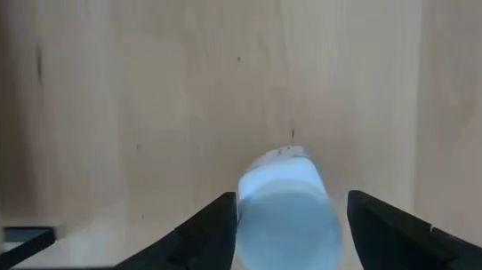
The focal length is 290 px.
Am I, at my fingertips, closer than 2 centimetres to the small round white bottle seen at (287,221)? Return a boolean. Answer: true
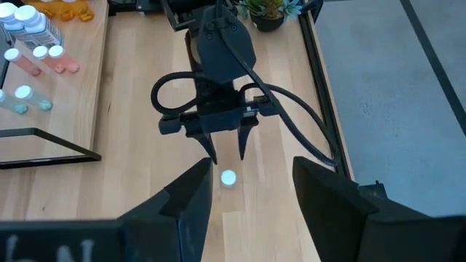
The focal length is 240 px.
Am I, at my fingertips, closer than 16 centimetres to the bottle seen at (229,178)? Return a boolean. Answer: false
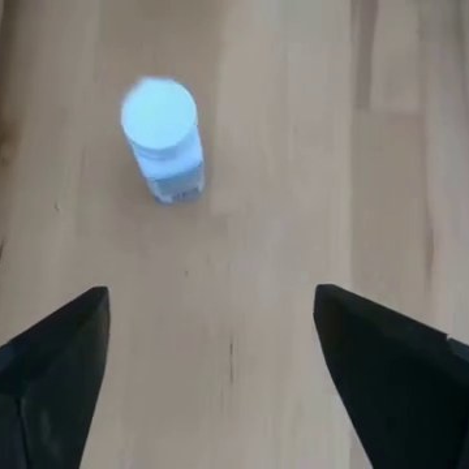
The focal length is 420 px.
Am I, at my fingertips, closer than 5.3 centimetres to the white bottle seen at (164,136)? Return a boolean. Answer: false
